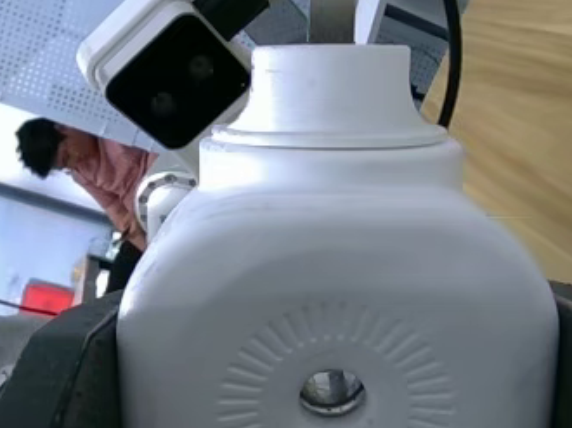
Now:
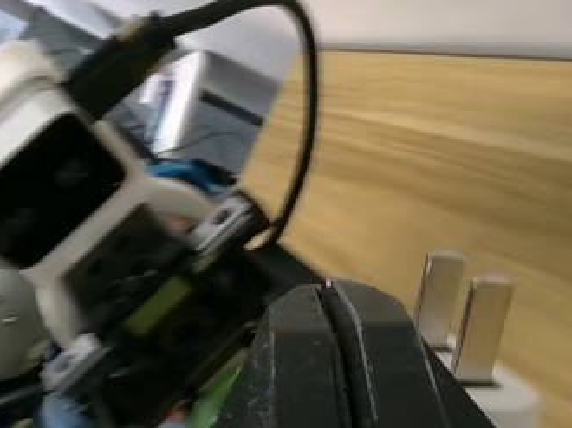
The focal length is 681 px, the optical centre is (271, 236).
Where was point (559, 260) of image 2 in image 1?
out of view
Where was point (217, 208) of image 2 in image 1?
moved
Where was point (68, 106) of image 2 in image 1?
moved
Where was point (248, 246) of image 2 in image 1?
moved
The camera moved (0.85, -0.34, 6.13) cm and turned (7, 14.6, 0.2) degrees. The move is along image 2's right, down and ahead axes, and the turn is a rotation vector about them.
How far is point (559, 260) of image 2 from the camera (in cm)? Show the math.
Same point in image 1: out of view, so can't triangulate
Estimated depth ≈ 33.8 cm
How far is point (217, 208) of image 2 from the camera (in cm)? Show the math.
Same point in image 1: it moved, so can't triangulate
Estimated depth ≈ 19.2 cm
